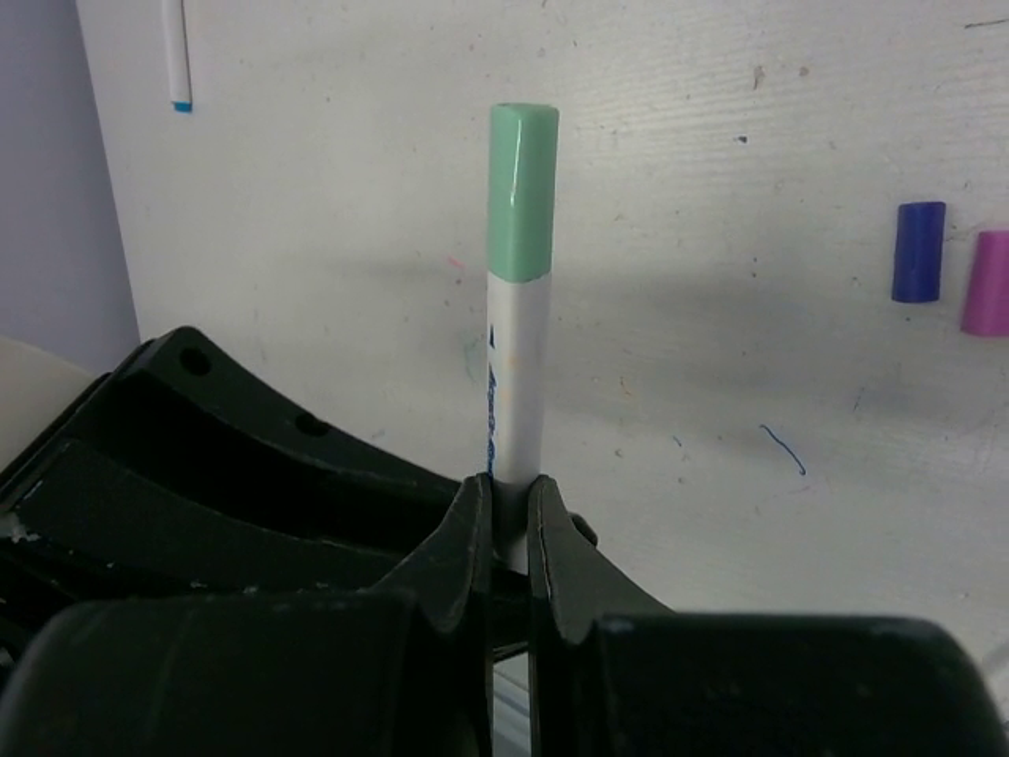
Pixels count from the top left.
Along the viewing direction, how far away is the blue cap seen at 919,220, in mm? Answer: Maybe 185 mm.
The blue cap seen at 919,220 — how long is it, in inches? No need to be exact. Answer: I'd guess 1 in.
